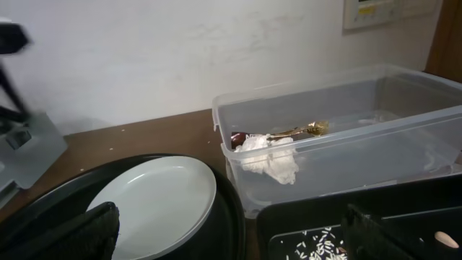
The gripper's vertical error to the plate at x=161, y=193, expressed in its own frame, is 0.17 m down.
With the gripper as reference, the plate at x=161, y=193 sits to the left.
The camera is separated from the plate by 0.36 m.
